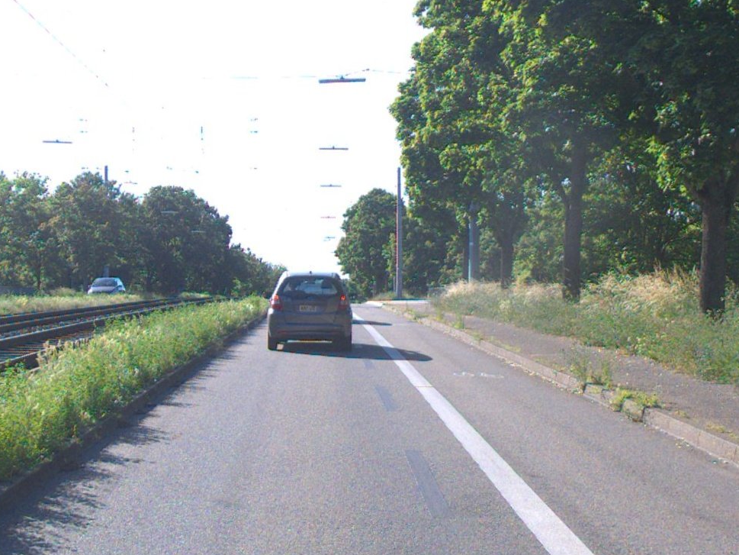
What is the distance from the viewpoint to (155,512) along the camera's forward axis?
7.71 m

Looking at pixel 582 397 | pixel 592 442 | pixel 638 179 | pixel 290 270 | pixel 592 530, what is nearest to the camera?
pixel 592 530

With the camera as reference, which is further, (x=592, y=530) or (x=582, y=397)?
(x=582, y=397)

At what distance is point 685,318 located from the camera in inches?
846

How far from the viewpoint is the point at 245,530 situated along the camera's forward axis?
7189 mm

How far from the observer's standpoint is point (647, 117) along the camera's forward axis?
821 inches

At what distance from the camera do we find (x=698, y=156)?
17887 millimetres

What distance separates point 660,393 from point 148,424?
5.68 metres

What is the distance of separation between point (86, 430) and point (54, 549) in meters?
3.82

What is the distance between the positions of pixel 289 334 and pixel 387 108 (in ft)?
76.2

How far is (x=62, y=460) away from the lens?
9.27 metres

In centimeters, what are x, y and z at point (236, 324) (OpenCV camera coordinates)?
(-325, 108, 2999)

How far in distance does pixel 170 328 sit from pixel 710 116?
8886 millimetres

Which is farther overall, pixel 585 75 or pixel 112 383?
pixel 585 75

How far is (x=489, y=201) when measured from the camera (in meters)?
44.5

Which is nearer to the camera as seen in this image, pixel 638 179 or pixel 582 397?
pixel 582 397

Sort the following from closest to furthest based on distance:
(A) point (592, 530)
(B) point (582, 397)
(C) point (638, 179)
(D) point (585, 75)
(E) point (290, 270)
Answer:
(A) point (592, 530) → (B) point (582, 397) → (D) point (585, 75) → (E) point (290, 270) → (C) point (638, 179)

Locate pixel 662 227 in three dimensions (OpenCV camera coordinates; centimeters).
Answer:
(1081, -178, 4556)

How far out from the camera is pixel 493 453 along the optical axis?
34.1ft

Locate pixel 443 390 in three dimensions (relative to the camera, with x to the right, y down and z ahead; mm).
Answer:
(944, 1376, 15758)

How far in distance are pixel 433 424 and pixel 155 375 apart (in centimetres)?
458

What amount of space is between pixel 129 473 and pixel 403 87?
37.5 meters

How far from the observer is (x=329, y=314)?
914 inches
